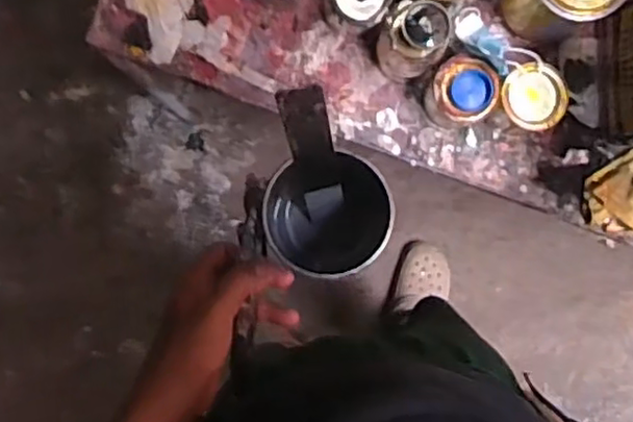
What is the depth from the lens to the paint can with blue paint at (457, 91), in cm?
77.7
